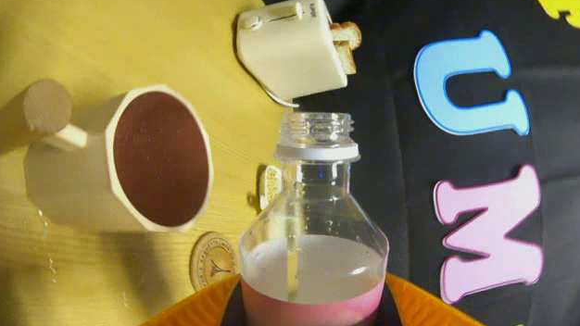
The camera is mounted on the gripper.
Prompt: does the cream toaster at (x=295, y=47) sit further than 30 cm away from the lens
Format: JSON
Response: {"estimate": true}

Prompt: Tell me the distance from the camera to point (x=521, y=72). Answer in cm. Format: JSON
Response: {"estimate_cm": 62.3}

Prompt: The round wooden coaster at (x=213, y=260) is it farther from camera than point (x=271, y=105)? Format: JSON
Response: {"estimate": false}

Prompt: Guess how far point (x=578, y=119) is from the lens. Answer in cm. Format: JSON
Response: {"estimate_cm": 55.2}

Prompt: Tell me how far into the scene point (x=222, y=134) sits, measured from the camera. Answer in cm. Format: JSON
Response: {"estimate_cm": 39.6}

Prompt: Tell me how far into the scene point (x=482, y=239) sits, measured from the camera. Answer in cm. Format: JSON
Response: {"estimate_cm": 59.2}

Prompt: I'm checking: point (x=543, y=94) further than 100 cm from the camera? Format: JSON
Response: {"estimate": false}

